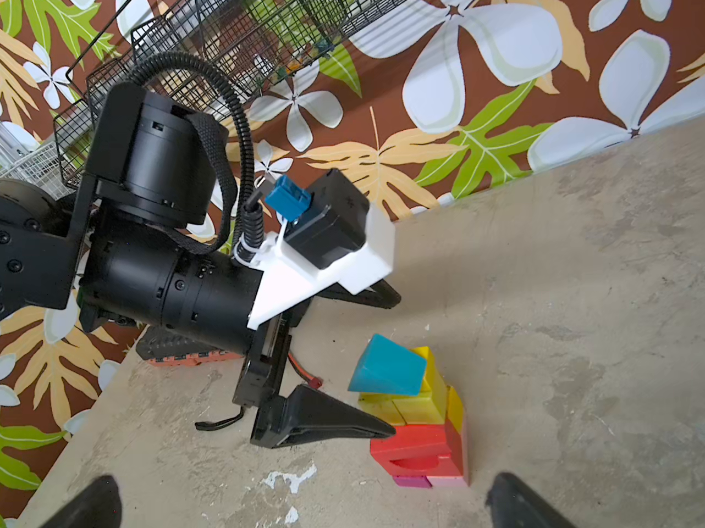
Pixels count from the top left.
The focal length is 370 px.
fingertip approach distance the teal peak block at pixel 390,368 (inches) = 6
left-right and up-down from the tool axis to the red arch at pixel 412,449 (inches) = right 3, down 5
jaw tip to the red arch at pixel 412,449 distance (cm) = 21
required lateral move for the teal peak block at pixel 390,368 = right
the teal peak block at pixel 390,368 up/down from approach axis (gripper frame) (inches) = down 3
